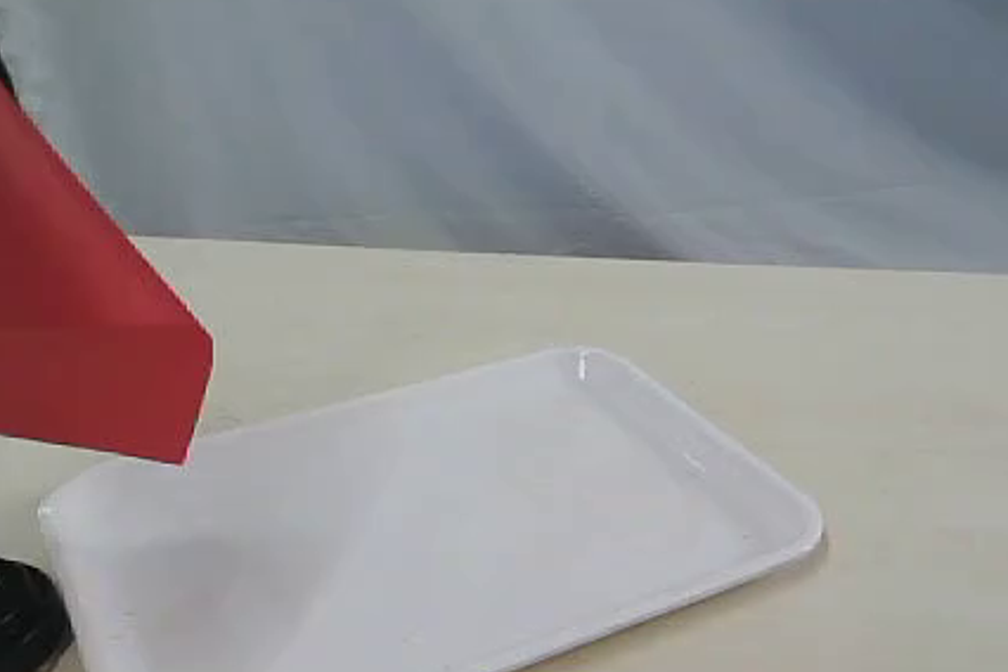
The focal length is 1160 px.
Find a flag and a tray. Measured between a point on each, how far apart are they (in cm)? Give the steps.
Flag: at (1, 270), depth ≈ 33.8 cm
Tray: at (614, 509), depth ≈ 46.8 cm
Difference across the image ≈ 19.3 cm
Depth difference = 46.8 − 33.8 = 13.0 cm
Distance = √(difference across the image² + depth difference²) = √(19.3² + 13.0²) = 23.3 cm
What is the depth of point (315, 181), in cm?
127.2
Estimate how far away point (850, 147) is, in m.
1.167
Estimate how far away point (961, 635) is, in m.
0.408
